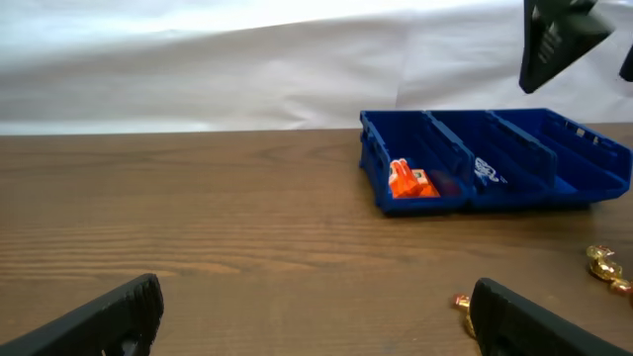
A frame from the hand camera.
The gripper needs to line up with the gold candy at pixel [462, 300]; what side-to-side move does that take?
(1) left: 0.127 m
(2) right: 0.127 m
2
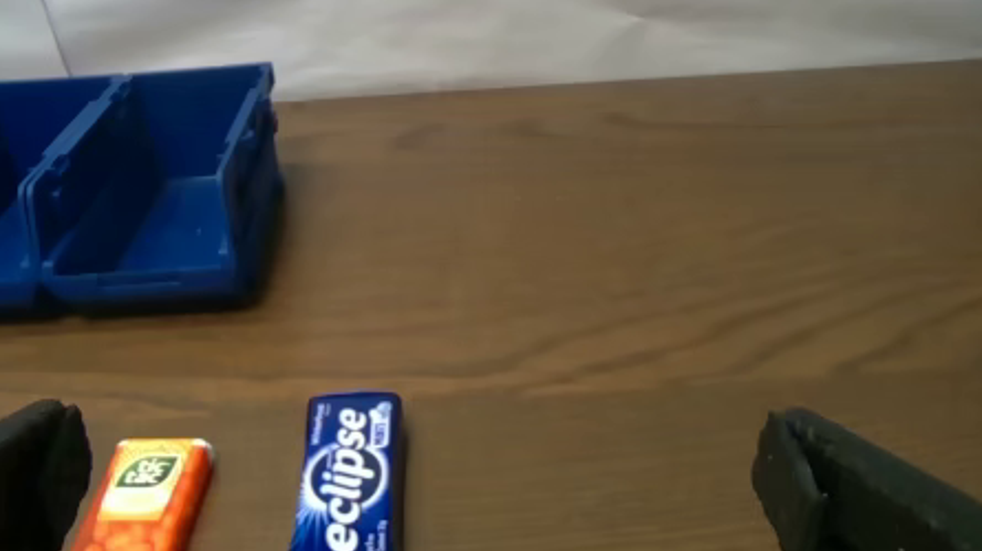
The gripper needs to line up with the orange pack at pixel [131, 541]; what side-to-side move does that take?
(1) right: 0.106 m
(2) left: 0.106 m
2
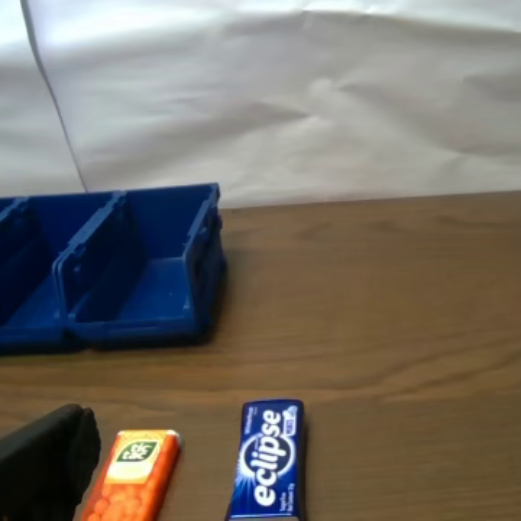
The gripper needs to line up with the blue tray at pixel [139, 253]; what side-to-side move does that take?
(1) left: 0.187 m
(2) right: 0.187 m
1
